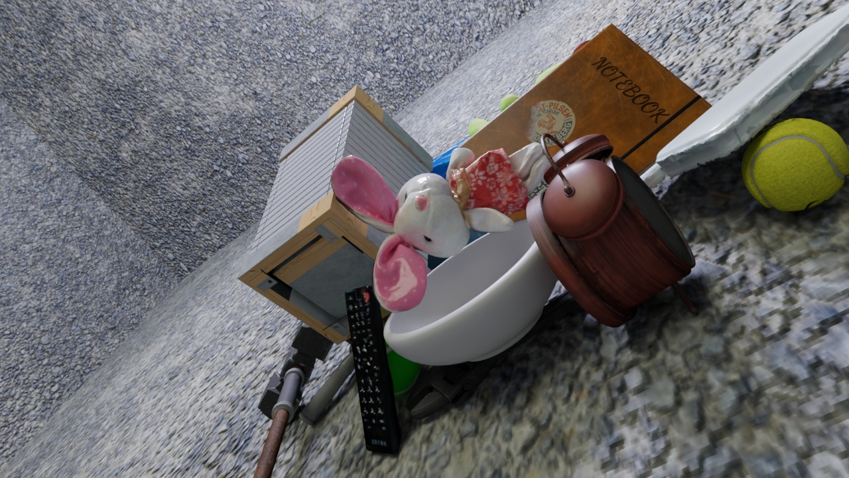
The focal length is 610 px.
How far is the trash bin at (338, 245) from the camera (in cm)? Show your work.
Edges: (380, 106), (282, 308)
Physical span ≈ 26.6 cm
Span in the image = √((380 - 282)² + (308 - 106)²) = 225 px
Distance = focal length × physical span / span in the image = 610 × 26.6 / 225 = 72.1 cm
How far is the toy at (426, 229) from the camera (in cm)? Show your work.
Edges: (331, 177), (542, 177)
Physical span ≈ 19.4 cm
Span in the image = 542 - 331 = 211 px
Distance = focal length × physical span / span in the image = 610 × 19.4 / 211 = 56.1 cm
